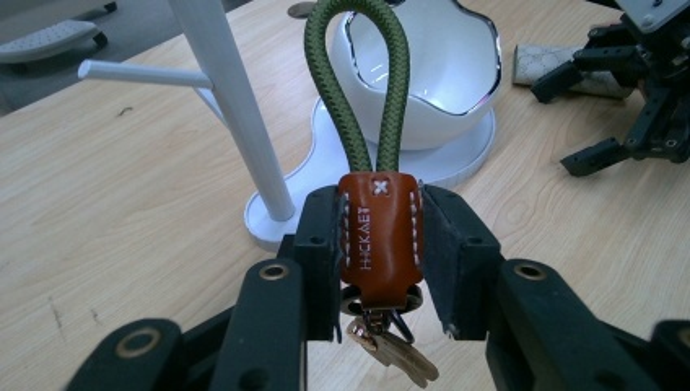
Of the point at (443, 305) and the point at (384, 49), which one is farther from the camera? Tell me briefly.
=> the point at (384, 49)
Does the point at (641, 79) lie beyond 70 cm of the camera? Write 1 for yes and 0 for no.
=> 0
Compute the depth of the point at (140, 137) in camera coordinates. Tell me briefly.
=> Looks like 35 cm.
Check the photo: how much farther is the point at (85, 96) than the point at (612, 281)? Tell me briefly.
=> Roughly 16 cm farther from the camera.
